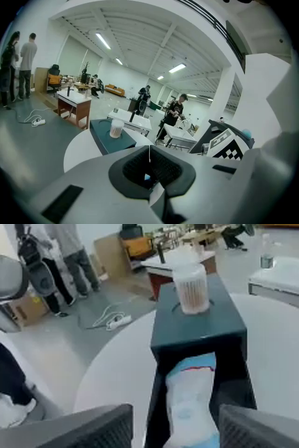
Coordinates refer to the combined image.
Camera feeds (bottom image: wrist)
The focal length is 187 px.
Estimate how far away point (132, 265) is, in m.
4.33
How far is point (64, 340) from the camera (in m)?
2.14
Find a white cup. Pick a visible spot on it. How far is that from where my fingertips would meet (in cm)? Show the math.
Where the fingertips would meet: at (162, 402), depth ≈ 10.7 cm
White cup: at (189, 288), depth ≈ 31.5 cm
Forward = object depth - fingertip depth = 31.5 - 10.7 = 20.8 cm
Right of the fingertips ≈ 3.3 cm
Down from the fingertips ≈ -9.6 cm
Straight-line distance = √(forward² + right² + down²) = √(20.8² + 3.3² + (-9.6)²) = 23.1 cm
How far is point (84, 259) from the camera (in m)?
2.89
